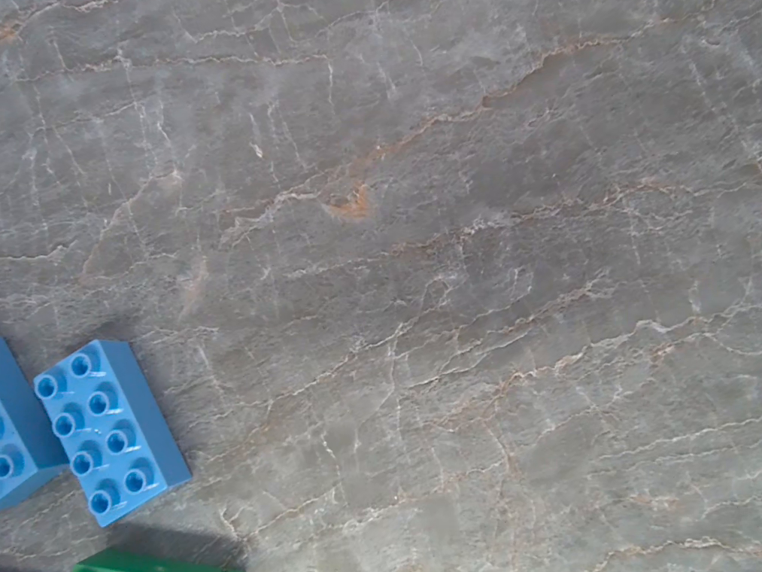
### One statement says the blue square seen at [109, 426] is right of the image centre; another says it is left. Which should be rejected, the first or the second?
The first

### Would a gripper starting at the left edge of the image have less or more risk of hitting the blue square seen at [109, 426] than one at the right edge?
More

